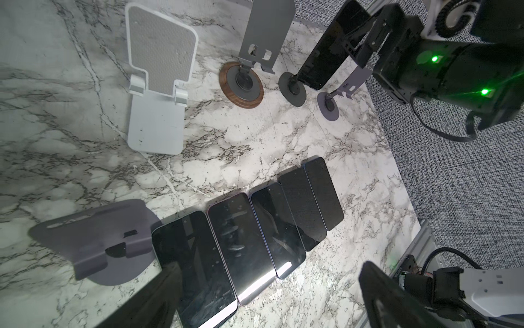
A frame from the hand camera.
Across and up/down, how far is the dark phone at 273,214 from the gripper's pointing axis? It's 1.1 cm to the right and 12.8 cm down.
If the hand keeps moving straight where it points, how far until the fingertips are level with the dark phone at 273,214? About 19.7 cm along the axis.
